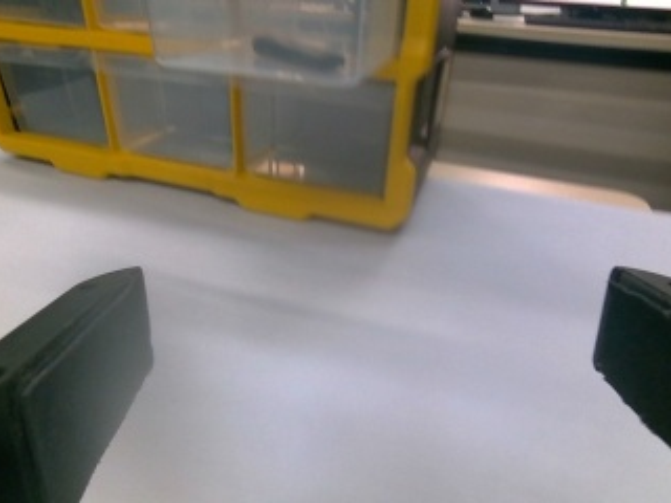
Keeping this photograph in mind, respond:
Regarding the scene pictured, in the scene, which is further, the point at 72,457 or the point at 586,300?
the point at 586,300

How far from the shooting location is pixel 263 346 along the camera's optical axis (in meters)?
0.229

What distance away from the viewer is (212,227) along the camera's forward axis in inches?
13.01

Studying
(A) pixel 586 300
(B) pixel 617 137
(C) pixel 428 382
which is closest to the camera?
(C) pixel 428 382

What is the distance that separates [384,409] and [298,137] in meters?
0.205

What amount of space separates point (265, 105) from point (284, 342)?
17.9 cm

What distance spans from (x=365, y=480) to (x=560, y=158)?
1.519m

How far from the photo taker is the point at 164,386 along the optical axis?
0.204 meters

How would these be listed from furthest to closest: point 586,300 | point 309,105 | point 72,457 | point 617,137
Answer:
point 617,137 > point 309,105 > point 586,300 > point 72,457

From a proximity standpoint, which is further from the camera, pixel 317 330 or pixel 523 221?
pixel 523 221

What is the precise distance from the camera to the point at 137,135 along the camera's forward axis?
1.244ft

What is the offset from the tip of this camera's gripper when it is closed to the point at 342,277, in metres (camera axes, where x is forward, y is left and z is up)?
(0.171, 0.003, -0.010)

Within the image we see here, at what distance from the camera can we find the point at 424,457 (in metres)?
0.180

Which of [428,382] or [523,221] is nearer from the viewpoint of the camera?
[428,382]

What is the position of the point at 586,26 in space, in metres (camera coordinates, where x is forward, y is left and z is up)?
(1.366, -0.752, 0.677)

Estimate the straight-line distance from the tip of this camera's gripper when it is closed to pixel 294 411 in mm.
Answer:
107

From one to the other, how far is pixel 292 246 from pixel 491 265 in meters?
0.134

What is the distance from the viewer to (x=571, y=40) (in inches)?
39.31

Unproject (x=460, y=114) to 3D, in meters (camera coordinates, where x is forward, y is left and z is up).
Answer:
(1.488, -0.406, 0.448)

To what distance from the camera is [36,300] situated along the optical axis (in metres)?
0.251

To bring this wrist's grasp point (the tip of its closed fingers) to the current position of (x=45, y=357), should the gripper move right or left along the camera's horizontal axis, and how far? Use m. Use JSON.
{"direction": "left", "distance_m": 0.047}

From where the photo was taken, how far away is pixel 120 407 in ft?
0.257

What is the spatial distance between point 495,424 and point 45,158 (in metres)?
0.424

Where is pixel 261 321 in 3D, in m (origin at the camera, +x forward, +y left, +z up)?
(0.245, 0.040, -0.038)

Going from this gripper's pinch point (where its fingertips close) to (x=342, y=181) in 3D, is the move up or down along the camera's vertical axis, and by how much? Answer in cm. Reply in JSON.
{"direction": "up", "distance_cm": 5.8}

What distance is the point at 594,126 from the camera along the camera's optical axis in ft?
4.544

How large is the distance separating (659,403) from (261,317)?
0.644 feet
